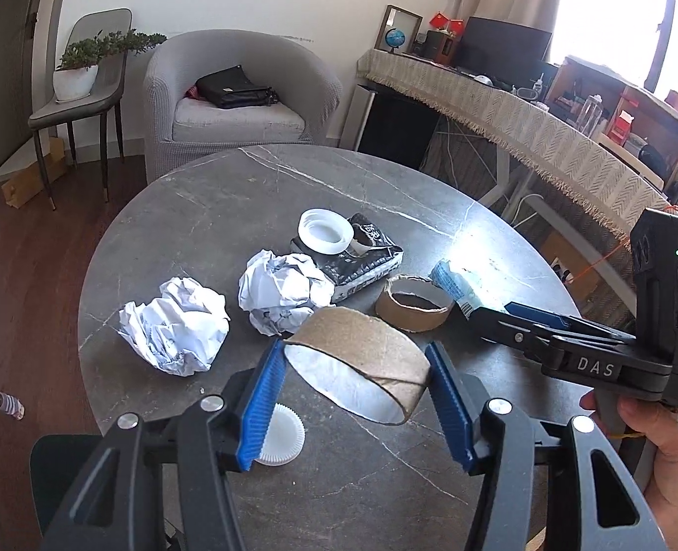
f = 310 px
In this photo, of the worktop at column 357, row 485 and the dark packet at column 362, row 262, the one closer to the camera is the worktop.
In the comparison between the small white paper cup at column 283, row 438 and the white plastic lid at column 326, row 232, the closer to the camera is the small white paper cup.
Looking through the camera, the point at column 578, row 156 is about 58.8 cm away.
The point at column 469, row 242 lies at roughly 31.9 cm from the camera.
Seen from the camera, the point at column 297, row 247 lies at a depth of 21.0 cm.
